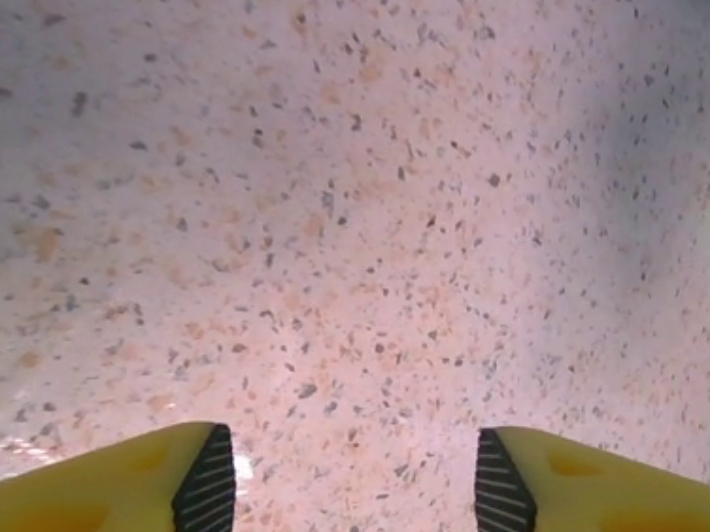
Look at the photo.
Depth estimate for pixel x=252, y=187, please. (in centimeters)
The range from the camera to pixel x=252, y=187 is 14.6 cm.
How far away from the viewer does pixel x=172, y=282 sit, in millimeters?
Pixel x=172, y=282 appears at a camera distance of 139 mm.
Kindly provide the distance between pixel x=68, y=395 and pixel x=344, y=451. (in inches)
The real-world distance between pixel x=68, y=395 and pixel x=344, y=451 is approximately 2.6 in.
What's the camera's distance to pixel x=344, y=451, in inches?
Pixel x=344, y=451 appears at a camera distance of 6.8 in.
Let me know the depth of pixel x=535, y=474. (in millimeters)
Pixel x=535, y=474 has a depth from the camera of 76 mm.
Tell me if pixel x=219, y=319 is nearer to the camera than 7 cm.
no
